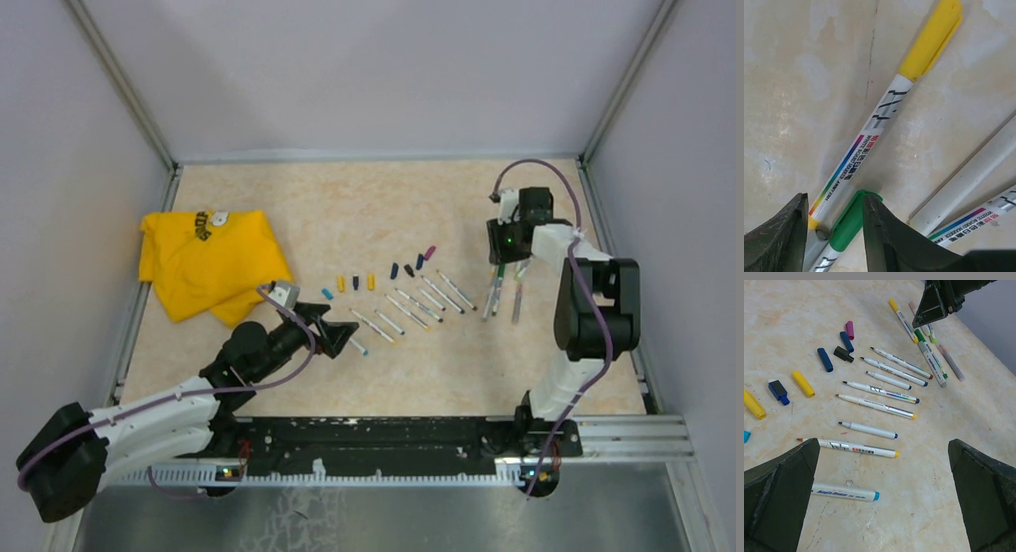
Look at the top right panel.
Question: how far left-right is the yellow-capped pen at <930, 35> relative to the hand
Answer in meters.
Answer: 0.046 m to the right to line up with the yellow-capped pen at <930, 35>.

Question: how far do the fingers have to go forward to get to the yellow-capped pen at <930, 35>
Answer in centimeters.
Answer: Something like 5.6 cm.

